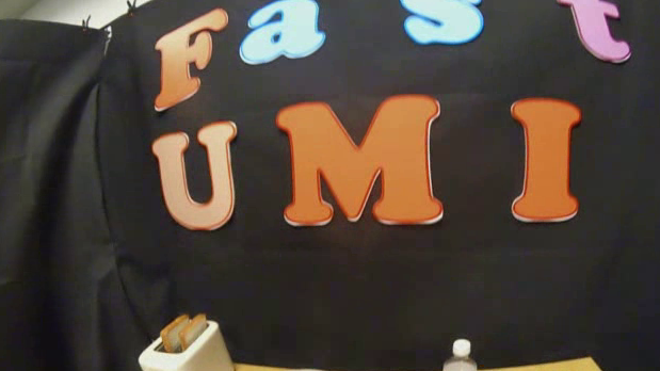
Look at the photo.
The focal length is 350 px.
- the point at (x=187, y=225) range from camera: 0.88 m
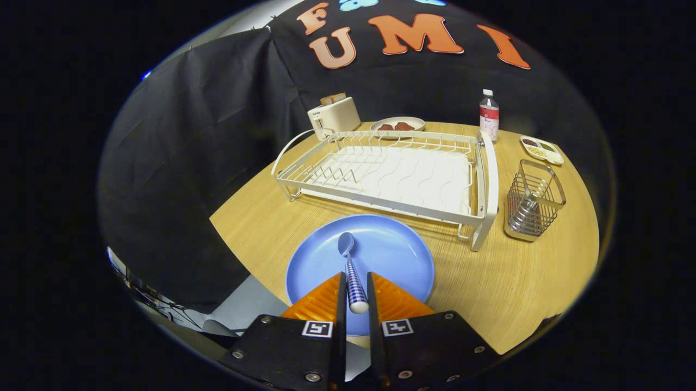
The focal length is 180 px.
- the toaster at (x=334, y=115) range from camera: 0.54 m
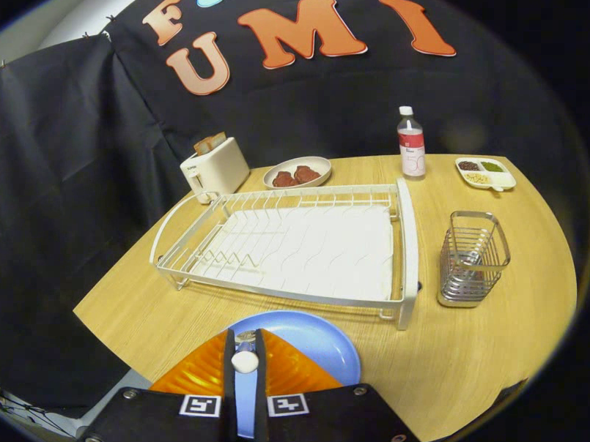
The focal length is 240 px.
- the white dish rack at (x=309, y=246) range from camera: 0.40 m
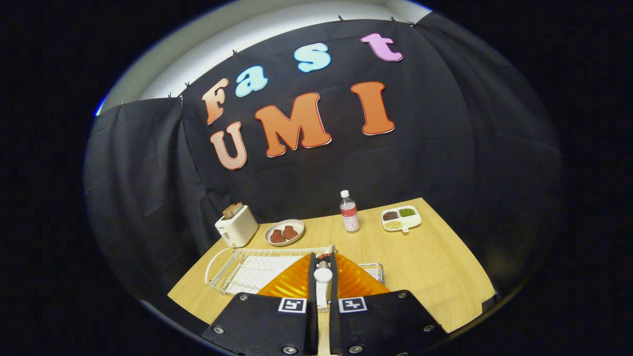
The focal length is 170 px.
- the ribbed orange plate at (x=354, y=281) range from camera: 0.09 m
